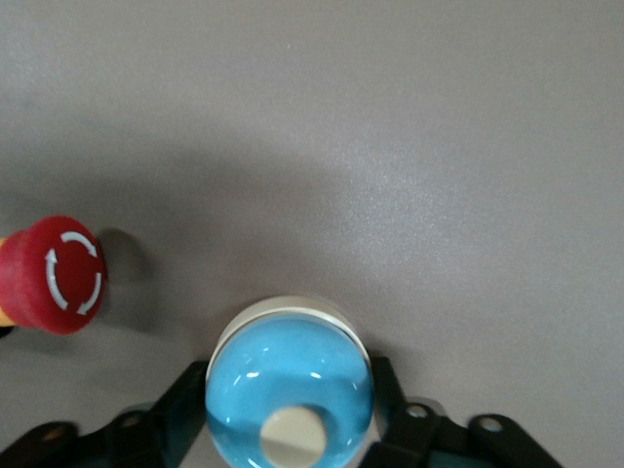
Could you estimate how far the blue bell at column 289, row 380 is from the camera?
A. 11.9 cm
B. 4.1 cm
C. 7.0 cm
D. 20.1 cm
A
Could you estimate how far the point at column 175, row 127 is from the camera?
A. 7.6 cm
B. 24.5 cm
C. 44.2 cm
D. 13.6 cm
D
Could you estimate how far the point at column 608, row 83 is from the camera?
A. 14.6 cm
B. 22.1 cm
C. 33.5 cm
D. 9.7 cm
A
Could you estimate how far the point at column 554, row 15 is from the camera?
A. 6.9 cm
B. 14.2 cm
B
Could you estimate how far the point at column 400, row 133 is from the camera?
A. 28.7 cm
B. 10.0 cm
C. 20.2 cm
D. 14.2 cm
D
